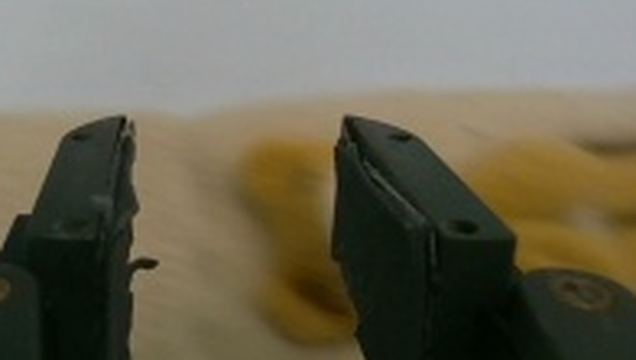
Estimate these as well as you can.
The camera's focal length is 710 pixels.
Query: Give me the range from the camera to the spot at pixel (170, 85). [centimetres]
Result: The camera is separated from the spot at pixel (170, 85) by 18.1 centimetres.
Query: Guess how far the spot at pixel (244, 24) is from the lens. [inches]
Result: The spot at pixel (244, 24) appears at a camera distance of 7.6 inches.
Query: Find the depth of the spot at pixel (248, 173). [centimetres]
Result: The camera sees the spot at pixel (248, 173) at a depth of 16.7 centimetres.
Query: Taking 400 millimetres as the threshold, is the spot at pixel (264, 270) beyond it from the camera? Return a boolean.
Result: False
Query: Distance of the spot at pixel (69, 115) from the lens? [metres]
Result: The distance from the camera to the spot at pixel (69, 115) is 0.170 metres.
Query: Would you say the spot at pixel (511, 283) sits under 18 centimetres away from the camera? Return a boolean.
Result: True
